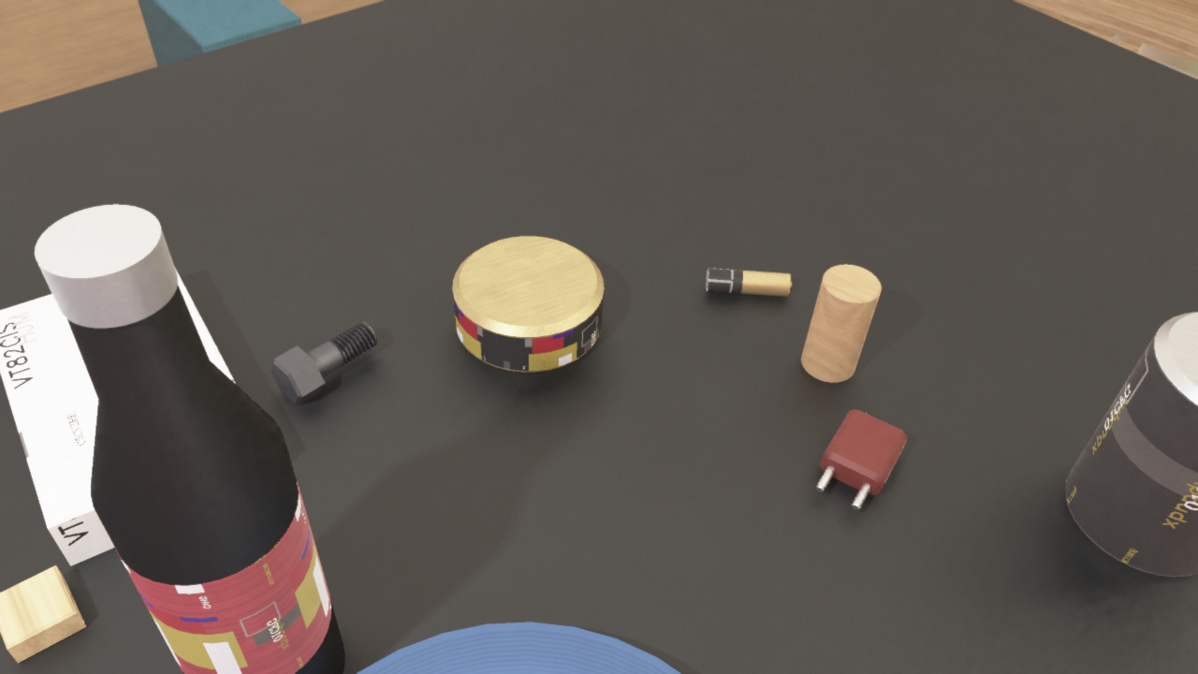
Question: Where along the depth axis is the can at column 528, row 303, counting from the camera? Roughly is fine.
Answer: about 53 centimetres

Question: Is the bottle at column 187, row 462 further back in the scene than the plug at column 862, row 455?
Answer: nope

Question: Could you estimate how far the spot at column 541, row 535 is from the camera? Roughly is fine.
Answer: about 46 centimetres

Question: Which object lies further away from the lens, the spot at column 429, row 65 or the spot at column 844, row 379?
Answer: the spot at column 429, row 65

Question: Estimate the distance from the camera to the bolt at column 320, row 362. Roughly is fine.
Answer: about 51 centimetres

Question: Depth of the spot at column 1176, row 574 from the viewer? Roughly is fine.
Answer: about 45 centimetres

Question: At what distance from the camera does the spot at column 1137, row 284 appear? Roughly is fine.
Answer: about 62 centimetres

